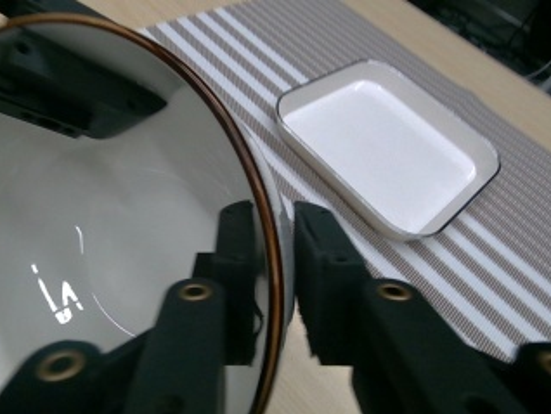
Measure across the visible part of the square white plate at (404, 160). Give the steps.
Real size ≈ 15.1 cm
Edges: (321, 78), (457, 210)
Size in the image = √((457 − 321)² + (210 − 78)²) = 190 px
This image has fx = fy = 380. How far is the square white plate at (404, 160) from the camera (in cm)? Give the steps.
Distance from the camera = focal length × real size ÷ size in the image = 380 × 15.1 ÷ 190 = 30.2 cm
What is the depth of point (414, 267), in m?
0.250
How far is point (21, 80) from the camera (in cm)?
9.1
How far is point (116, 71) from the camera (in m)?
0.091
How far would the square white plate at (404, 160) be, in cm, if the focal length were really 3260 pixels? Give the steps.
Distance from the camera = focal length × real size ÷ size in the image = 3260 × 15.1 ÷ 190 = 259.1 cm
